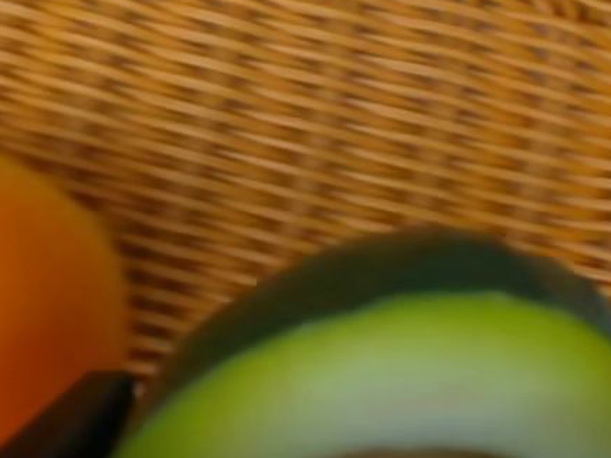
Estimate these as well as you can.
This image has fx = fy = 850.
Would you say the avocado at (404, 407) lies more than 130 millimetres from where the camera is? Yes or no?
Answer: No.
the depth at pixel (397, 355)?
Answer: Maybe 81 millimetres.
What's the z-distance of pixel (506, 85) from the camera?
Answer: It's roughly 202 millimetres from the lens.
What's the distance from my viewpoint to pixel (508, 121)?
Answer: The camera is 202 millimetres from pixel (508, 121).
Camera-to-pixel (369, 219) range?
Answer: It's 199 millimetres away.
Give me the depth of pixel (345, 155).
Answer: Depth: 198 millimetres.
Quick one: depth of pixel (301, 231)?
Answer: Somewhere near 197 millimetres.
